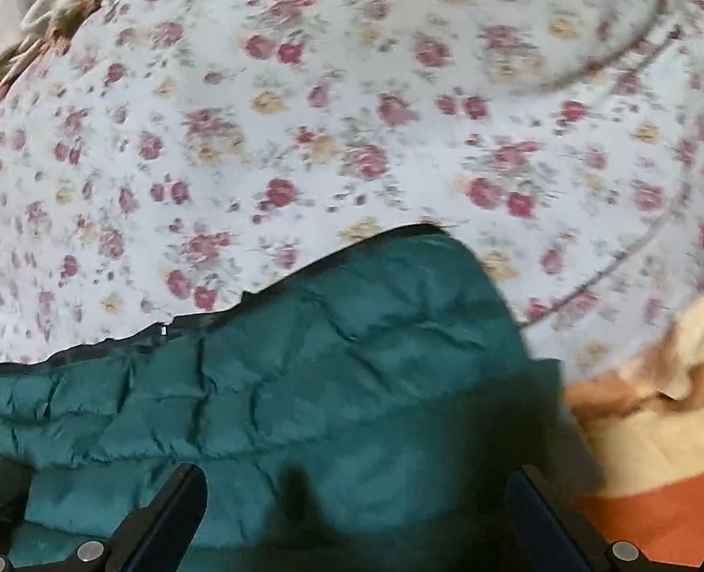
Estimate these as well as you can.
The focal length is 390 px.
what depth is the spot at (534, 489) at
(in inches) 3.4 in
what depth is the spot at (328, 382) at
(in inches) 7.2 in
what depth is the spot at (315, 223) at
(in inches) 11.8 in
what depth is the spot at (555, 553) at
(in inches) 2.6 in
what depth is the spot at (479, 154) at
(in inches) 11.1 in
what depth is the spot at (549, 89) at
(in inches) 10.7 in
